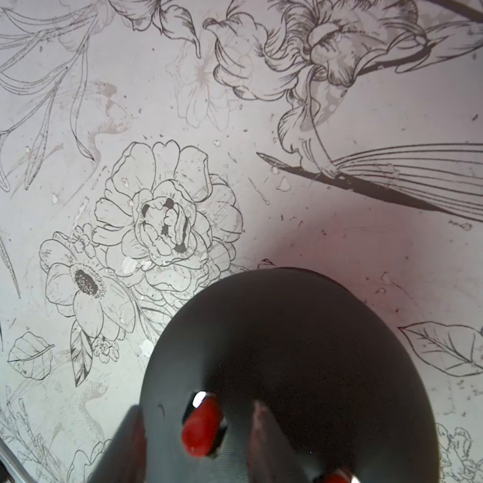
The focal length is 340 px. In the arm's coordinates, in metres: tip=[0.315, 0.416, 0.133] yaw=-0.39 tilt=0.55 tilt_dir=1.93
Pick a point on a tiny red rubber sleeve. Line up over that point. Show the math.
Tiny red rubber sleeve: pixel (201, 429)
Spot straight below the gripper: (197, 425)
Offset right in the image: about 0.002 m
Offset up in the image: about 0.002 m
Image right, in the arm's axes = (cos(yaw), sin(yaw)) = (cos(-0.39), sin(-0.39)) = (0.925, -0.380)
Image up, in the arm's axes = (-sin(yaw), cos(yaw)) = (0.380, 0.925)
Move = offset right * image right + offset up * image up = 0.002 * (0.925, -0.380) + 0.002 * (0.380, 0.925) = (0.003, 0.001) m
Goal = tip + move = (0.315, 0.416) + (0.003, 0.001) = (0.318, 0.417) m
Length of the move = sqrt(0.003^2 + 0.001^2) = 0.003 m
Lined up already (within 0.02 m)? 0.003 < 0.02, so yes
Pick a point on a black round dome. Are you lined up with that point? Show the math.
Black round dome: pixel (322, 344)
Spot straight below the gripper: (197, 425)
Offset right in the image: about 0.031 m
Offset up in the image: about 0.017 m
Image right, in the arm's axes = (cos(yaw), sin(yaw)) = (cos(-0.39), sin(-0.39)) = (0.925, -0.380)
Image up, in the arm's axes = (-sin(yaw), cos(yaw)) = (0.380, 0.925)
Move = offset right * image right + offset up * image up = 0.031 * (0.925, -0.380) + 0.017 * (0.380, 0.925) = (0.035, 0.004) m
Goal = tip + move = (0.315, 0.416) + (0.035, 0.004) = (0.350, 0.420) m
Length of the move = sqrt(0.035^2 + 0.004^2) = 0.035 m
Lined up (within 0.02 m)? 0.035 >= 0.02, so no
